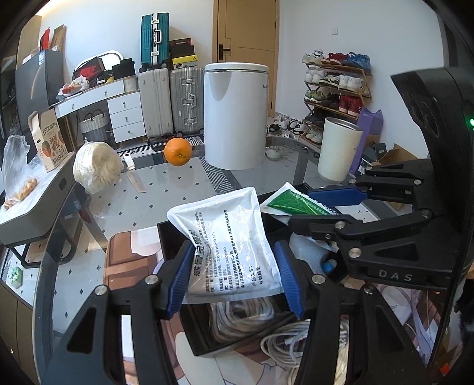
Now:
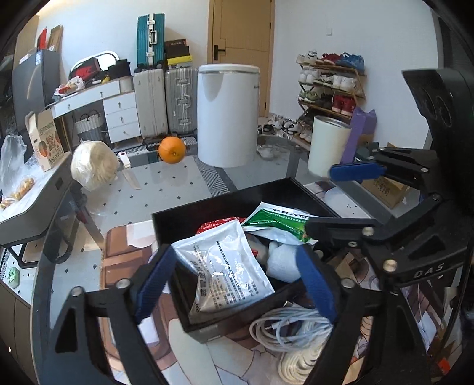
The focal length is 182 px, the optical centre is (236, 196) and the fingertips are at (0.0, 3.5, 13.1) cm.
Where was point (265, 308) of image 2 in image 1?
[279, 325]
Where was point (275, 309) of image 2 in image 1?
[287, 325]
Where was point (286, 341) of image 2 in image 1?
[297, 356]
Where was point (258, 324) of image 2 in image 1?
[270, 339]
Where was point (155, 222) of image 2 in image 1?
[159, 231]
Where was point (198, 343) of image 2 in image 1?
[206, 357]
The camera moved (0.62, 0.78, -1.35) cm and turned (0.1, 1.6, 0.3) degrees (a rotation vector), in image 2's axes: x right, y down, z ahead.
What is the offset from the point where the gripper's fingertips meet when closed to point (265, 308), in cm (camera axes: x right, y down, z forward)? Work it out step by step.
In image 1: (279, 325)
Lens distortion: too large to triangulate
Depth by eye ≈ 12.4 cm
Right of the camera ≈ 2.3 cm
Down from the camera ≈ 8.9 cm
Offset = (right, down, depth) − fingertips = (2.3, 8.9, 12.4) − (0.0, 3.5, 13.1) = (2.3, 5.4, -0.7) cm
Between the fingers? no
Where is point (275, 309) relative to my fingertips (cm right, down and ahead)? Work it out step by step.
In image 1: (287, 325)
Lens distortion: too large to triangulate
Depth by eye ≈ 13.7 cm
Right of the camera ≈ 3.5 cm
Down from the camera ≈ 10.1 cm
Offset = (right, down, depth) − fingertips = (3.5, 10.1, 13.7) − (0.0, 3.5, 13.1) = (3.5, 6.6, 0.6) cm
Between the fingers? no
